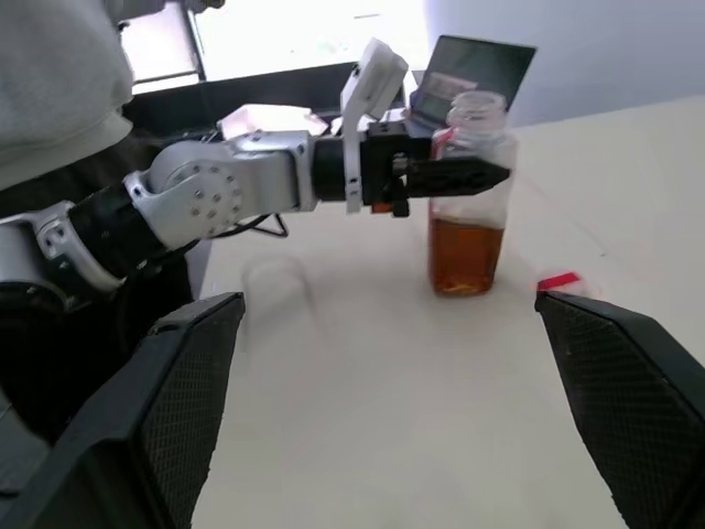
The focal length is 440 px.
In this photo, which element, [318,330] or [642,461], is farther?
[318,330]

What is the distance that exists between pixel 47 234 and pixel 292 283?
207 mm

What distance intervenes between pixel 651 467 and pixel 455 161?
0.891 feet

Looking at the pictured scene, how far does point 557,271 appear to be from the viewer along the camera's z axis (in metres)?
0.389

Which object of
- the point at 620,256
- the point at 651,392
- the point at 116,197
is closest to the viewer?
the point at 651,392

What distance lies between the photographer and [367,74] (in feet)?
0.959

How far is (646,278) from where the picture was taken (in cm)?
36.8

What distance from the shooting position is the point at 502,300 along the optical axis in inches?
14.47

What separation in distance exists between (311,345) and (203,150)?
17.0 cm

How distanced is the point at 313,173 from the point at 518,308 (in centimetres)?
20.0

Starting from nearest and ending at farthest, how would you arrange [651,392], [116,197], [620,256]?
[651,392] < [116,197] < [620,256]

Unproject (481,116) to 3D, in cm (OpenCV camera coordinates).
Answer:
(9.4, -10.6, 30.3)

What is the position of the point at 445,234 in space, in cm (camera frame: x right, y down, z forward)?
(7.9, -2.6, 35.1)

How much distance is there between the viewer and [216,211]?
0.309m

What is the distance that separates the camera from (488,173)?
1.052 ft

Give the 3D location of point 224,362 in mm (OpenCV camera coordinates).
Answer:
(-25, 19, 88)

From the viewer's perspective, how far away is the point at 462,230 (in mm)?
349

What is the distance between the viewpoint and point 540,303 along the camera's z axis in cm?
10.4

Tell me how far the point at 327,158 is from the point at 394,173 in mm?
52

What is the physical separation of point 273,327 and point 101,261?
0.144 m

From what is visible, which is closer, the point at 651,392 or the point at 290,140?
the point at 651,392

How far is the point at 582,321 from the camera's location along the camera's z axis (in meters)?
0.085

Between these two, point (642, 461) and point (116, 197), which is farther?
point (116, 197)
